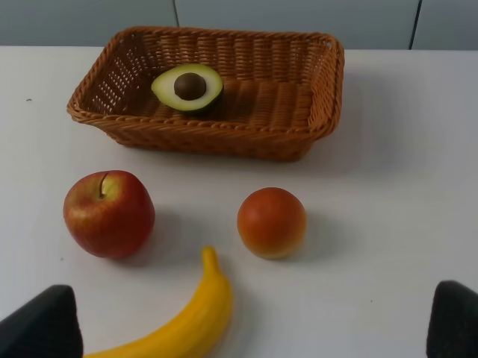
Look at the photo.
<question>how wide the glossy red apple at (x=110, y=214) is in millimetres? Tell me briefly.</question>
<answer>76 millimeters, roughly.</answer>
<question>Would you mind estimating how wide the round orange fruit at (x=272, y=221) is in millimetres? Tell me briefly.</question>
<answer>Maybe 64 millimeters.</answer>
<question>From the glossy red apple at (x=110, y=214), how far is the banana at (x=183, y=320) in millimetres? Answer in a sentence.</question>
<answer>It's about 111 millimeters.</answer>
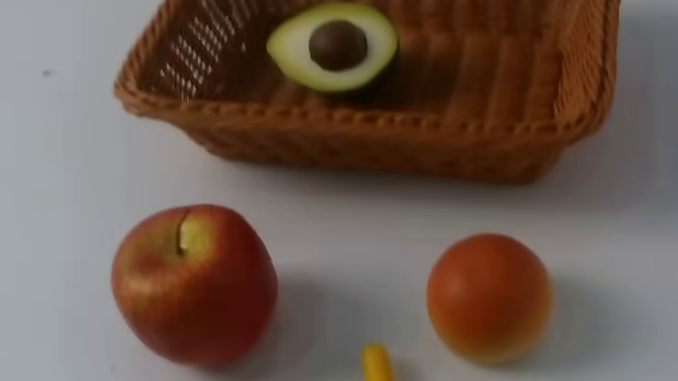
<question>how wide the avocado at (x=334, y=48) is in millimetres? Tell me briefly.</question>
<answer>90 millimeters, roughly.</answer>
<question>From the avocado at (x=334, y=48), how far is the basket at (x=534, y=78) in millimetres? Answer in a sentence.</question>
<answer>It's about 139 millimeters.</answer>
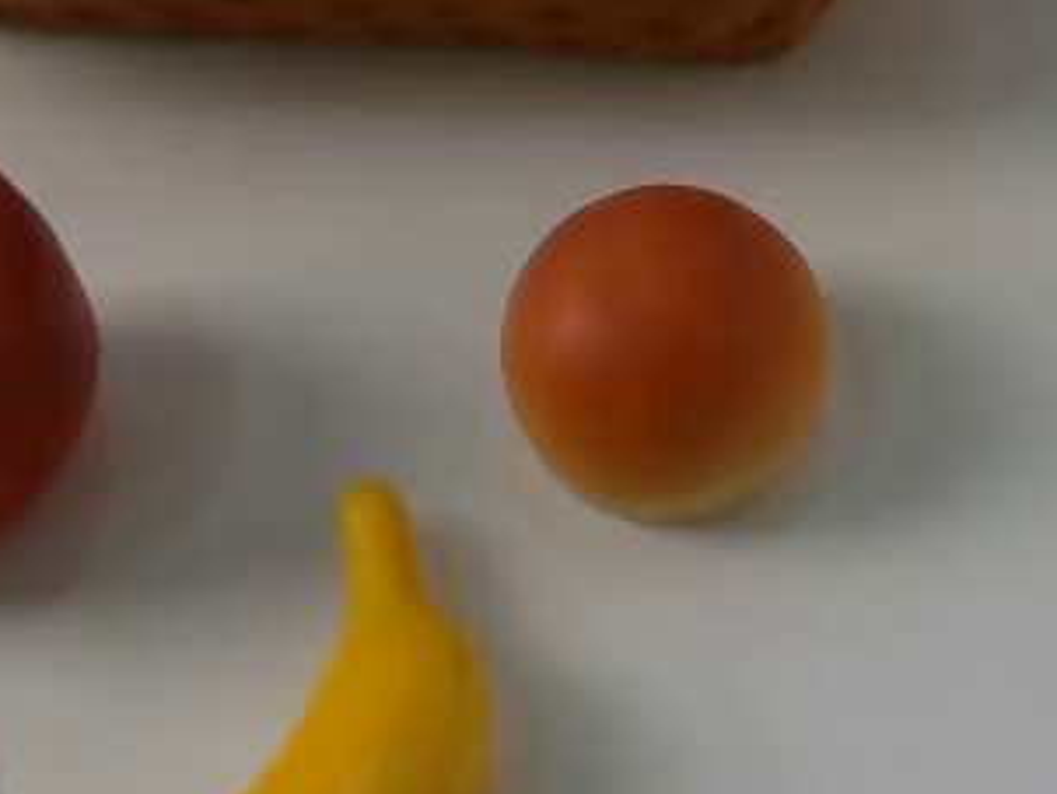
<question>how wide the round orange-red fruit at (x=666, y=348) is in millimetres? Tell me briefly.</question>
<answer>65 millimeters, roughly.</answer>
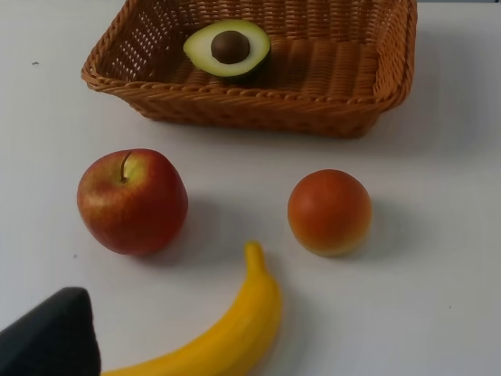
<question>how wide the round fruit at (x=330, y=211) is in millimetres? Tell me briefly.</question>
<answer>64 millimeters, roughly.</answer>
